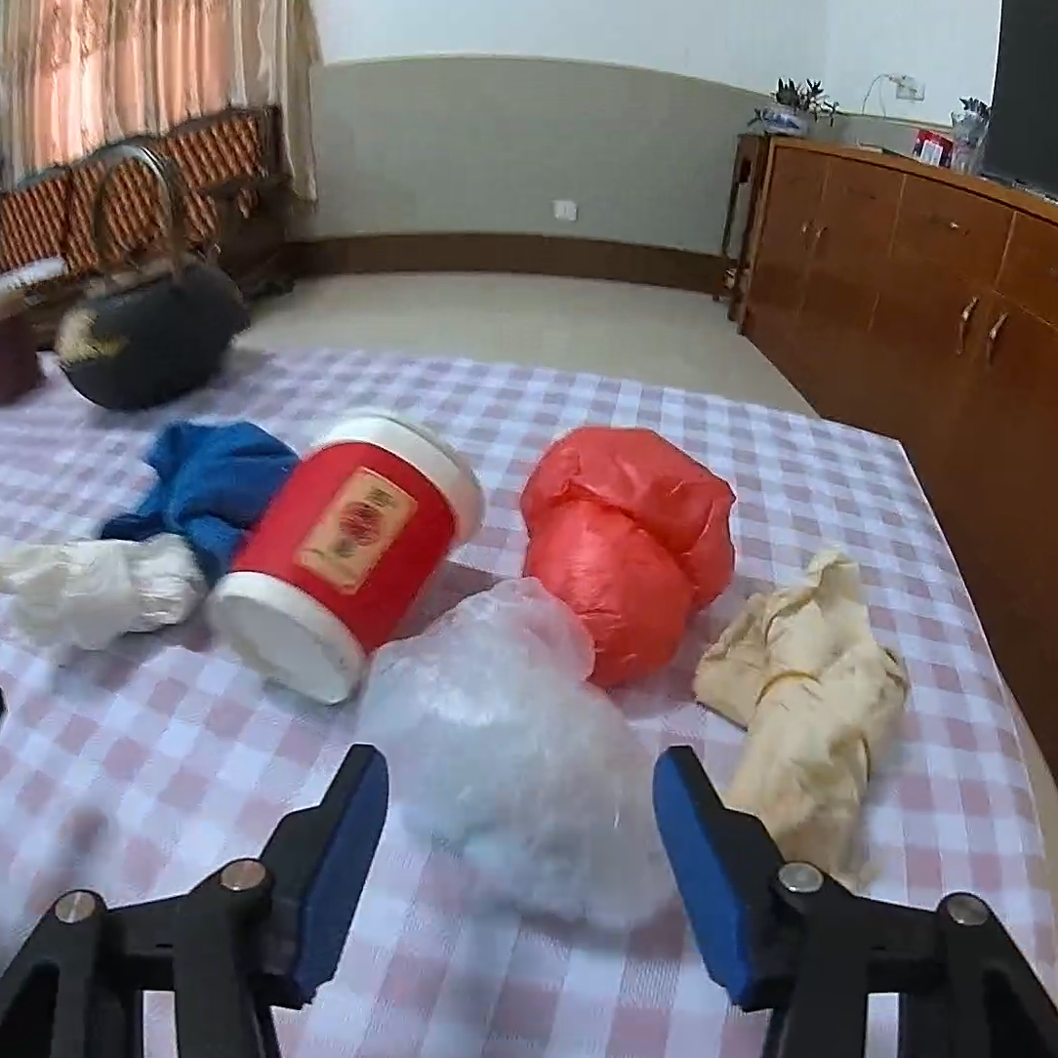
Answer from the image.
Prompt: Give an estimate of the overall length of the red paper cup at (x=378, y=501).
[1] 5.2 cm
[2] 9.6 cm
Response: 2

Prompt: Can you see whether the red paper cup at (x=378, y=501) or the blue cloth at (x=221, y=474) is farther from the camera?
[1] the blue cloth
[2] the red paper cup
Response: 1

